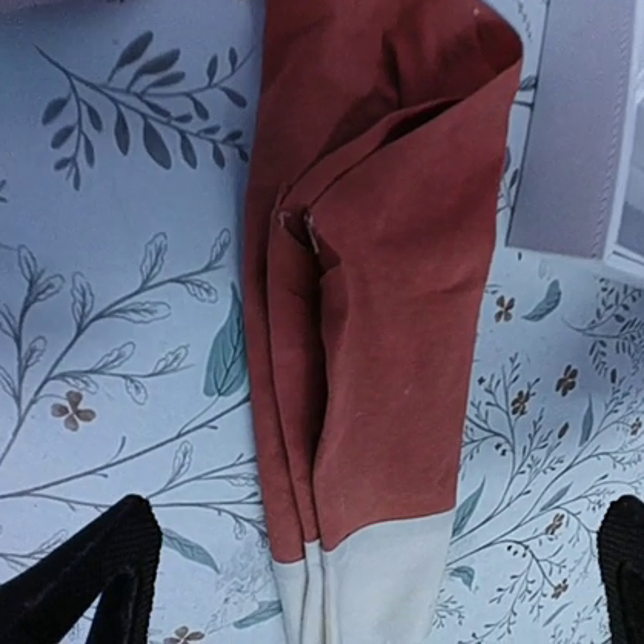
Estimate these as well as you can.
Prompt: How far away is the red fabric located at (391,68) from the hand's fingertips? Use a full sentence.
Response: Distance from the claw tips to the red fabric located at (391,68) is estimated at 131 millimetres.

